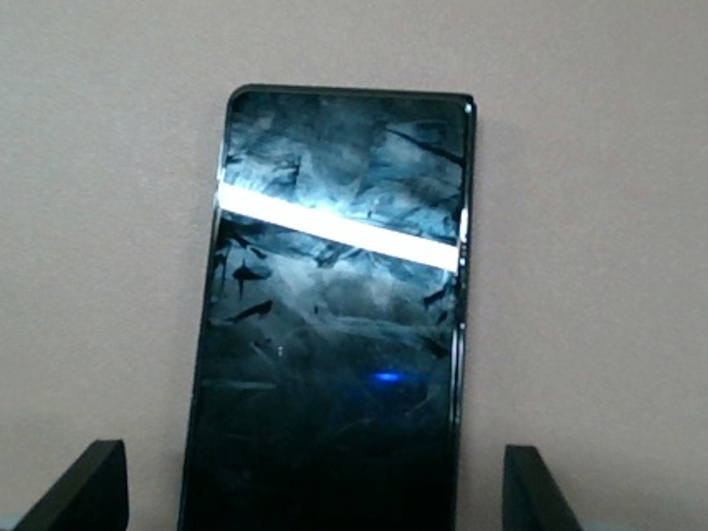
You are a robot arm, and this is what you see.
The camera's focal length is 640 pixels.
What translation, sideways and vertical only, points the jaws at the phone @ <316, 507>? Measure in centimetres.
0.1 cm left, then 1.1 cm down.
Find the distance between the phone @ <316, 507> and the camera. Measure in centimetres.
~16.2 cm.
